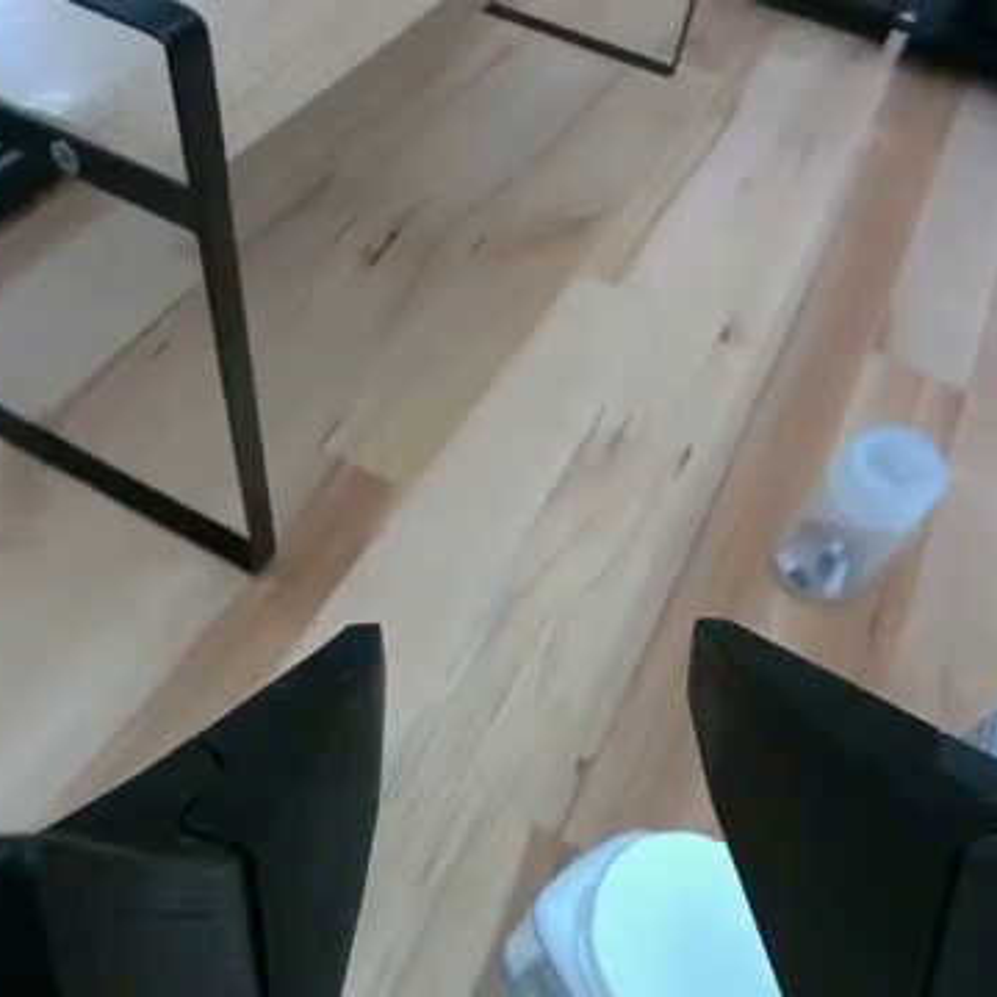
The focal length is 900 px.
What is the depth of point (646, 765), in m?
0.278
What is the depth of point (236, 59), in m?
0.217
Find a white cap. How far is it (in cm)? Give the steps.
Position in the image: (884, 474)
Opposite edges: (852, 522), (924, 434)
Size in pixels = √((924 - 852)² + (522 - 434)²) = 114 px
True size ≈ 3.7 cm
Distance = focal length · true size / size in pixels = 900 · 3.7 / 114 = 29.2 cm
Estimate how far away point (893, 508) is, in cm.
27.5
